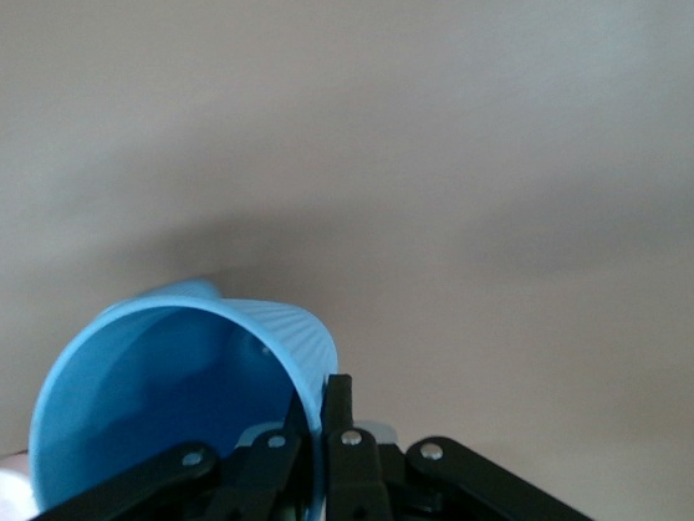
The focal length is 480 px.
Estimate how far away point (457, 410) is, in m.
0.483
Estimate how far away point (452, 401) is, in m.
0.482
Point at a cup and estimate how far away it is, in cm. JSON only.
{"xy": [177, 364], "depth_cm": 20.1}
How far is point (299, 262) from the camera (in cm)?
47.1
